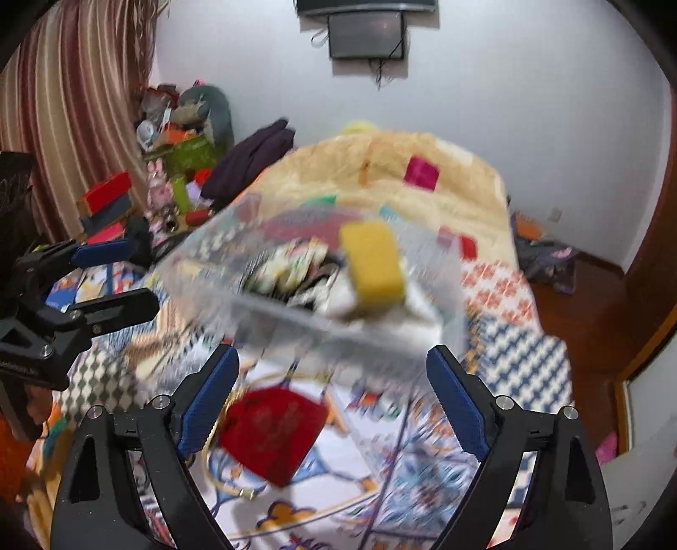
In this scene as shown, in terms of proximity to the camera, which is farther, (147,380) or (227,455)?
(147,380)

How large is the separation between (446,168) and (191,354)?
2.239 ft

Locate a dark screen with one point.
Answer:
(365, 33)

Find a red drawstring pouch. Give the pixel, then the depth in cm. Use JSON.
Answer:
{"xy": [275, 435], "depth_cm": 15.8}

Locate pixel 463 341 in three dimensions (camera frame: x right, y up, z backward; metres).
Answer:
(0.089, -0.040, -0.156)

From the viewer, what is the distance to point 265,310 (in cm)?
17.6

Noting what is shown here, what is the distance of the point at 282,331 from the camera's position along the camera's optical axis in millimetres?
189

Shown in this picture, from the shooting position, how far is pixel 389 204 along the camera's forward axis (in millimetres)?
519

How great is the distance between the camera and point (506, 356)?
0.733 ft

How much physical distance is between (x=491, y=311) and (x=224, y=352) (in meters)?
0.36

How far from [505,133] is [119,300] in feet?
5.24

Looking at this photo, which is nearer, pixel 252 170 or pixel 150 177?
pixel 252 170

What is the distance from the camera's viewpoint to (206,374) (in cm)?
8.5

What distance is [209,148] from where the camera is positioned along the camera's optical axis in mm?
1447

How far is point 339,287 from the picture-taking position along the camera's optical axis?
0.664 feet

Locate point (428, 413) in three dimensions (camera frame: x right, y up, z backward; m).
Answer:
(0.081, -0.110, -0.187)

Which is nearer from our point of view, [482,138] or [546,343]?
[546,343]

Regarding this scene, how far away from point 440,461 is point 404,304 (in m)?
0.13

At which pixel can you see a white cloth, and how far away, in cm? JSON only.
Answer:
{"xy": [338, 303], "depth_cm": 19.9}

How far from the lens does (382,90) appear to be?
3.669 feet
